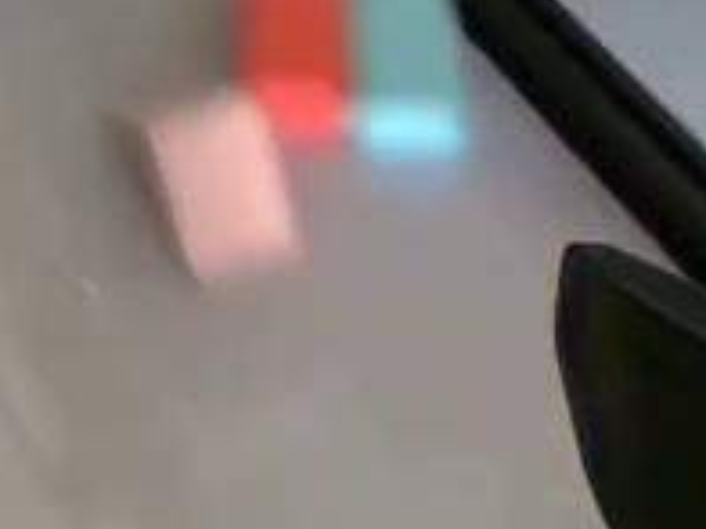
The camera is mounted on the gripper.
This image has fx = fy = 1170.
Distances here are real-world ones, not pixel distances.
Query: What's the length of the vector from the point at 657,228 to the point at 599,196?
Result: Approximately 0.7 inches
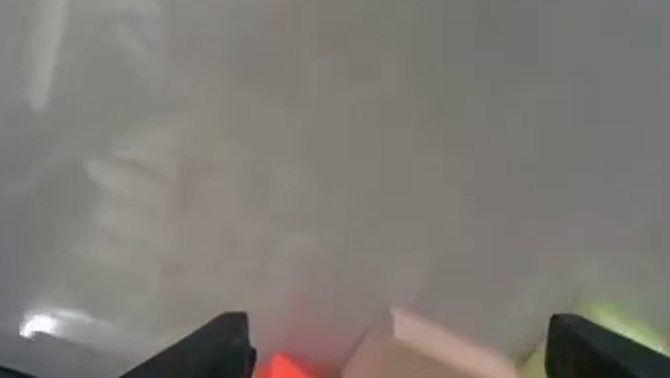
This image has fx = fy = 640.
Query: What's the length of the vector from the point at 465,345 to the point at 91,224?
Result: Approximately 4.7 inches
